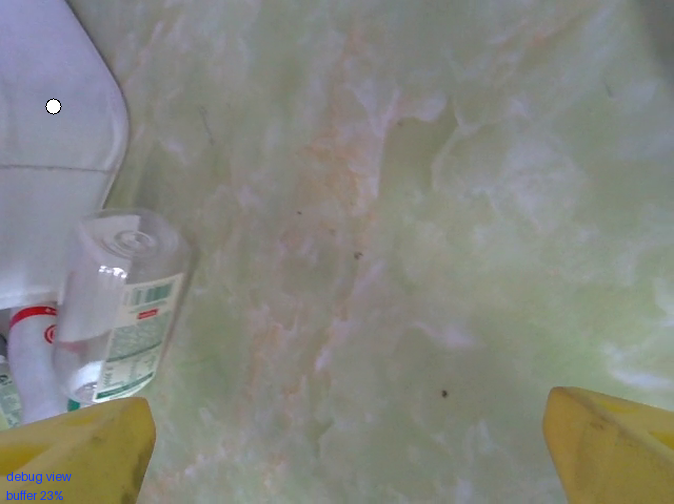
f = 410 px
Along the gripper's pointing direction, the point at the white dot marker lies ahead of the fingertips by 21 centimetres.
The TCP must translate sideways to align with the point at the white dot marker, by 19 centimetres to the left.
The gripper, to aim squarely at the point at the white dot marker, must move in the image up.
